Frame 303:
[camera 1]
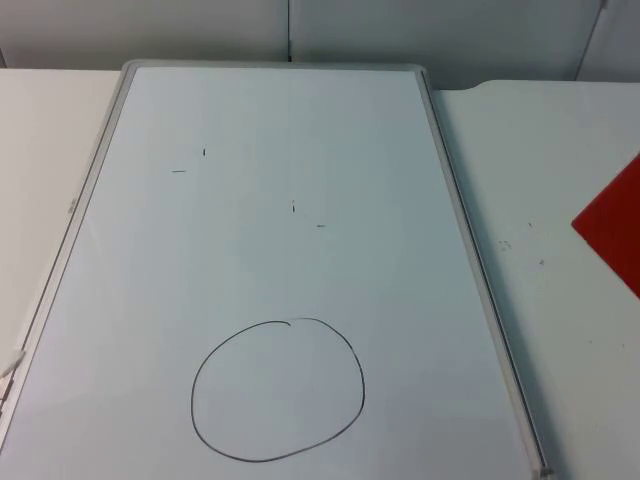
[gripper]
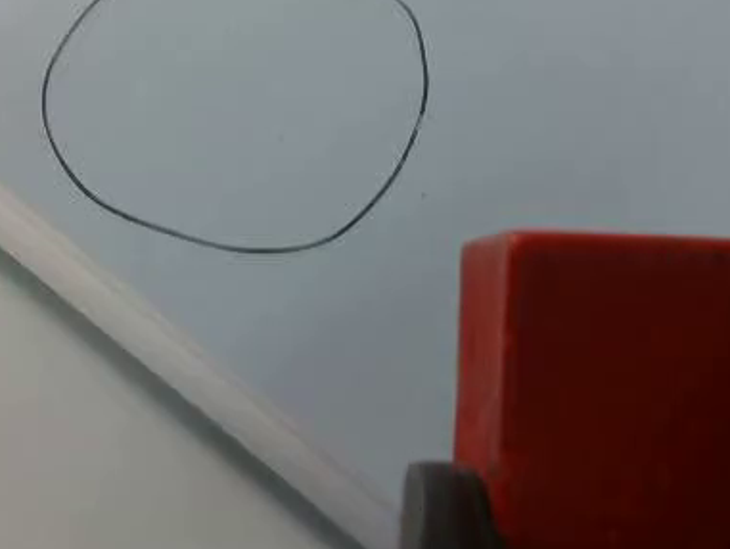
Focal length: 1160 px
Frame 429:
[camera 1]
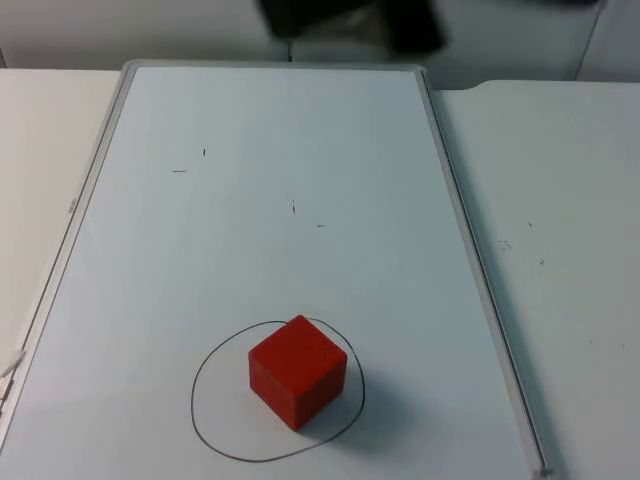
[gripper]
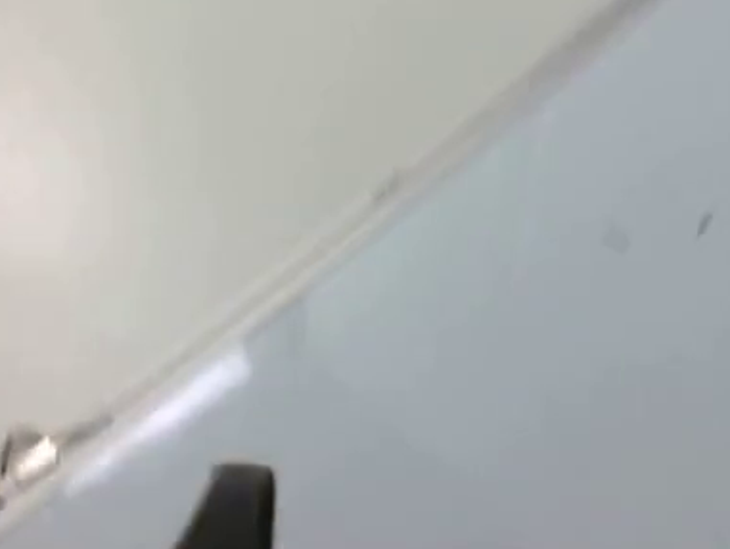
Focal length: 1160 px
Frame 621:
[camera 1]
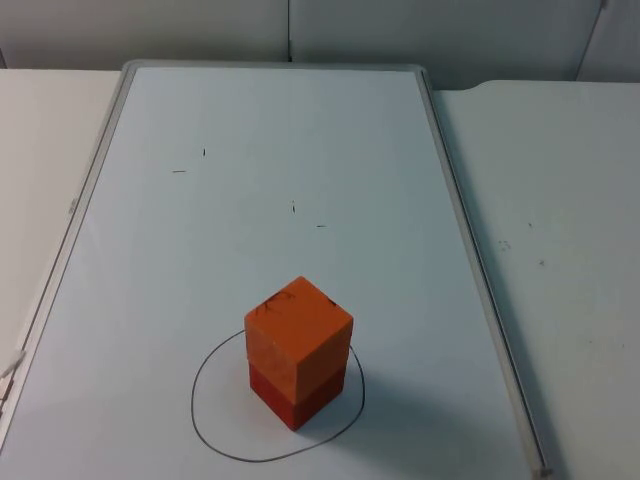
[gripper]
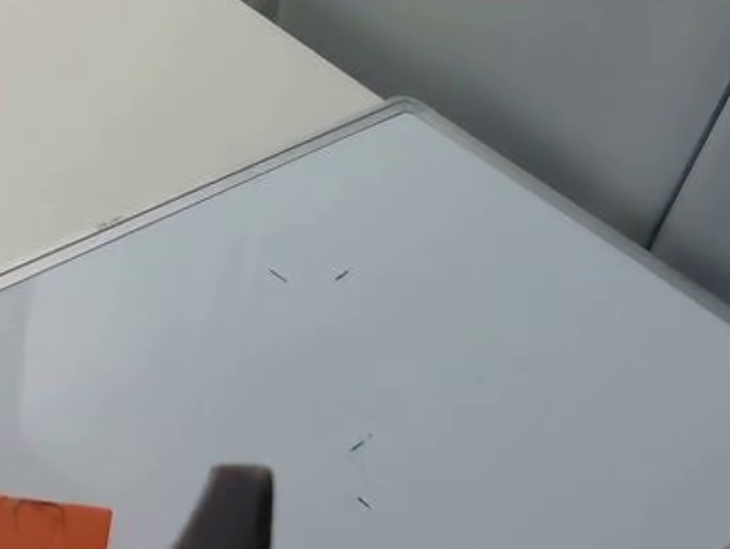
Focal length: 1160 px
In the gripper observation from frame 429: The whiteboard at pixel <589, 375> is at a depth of 52 cm.
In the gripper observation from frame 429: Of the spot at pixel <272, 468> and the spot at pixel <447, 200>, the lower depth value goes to the spot at pixel <272, 468>.
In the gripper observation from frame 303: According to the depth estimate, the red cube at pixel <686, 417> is 11 cm from the camera.
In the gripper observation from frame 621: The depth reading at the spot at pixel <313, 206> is 78 cm.
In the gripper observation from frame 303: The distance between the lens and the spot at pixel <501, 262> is 12 cm.
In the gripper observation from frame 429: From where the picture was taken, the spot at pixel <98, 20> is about 64 cm away.
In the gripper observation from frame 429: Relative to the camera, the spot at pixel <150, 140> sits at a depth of 60 cm.
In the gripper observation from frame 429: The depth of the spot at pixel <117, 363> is 52 cm.
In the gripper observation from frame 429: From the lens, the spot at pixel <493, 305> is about 54 cm away.
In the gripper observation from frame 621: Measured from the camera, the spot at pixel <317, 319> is 70 cm away.
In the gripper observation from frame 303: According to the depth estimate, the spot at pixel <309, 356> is 38 cm from the camera.
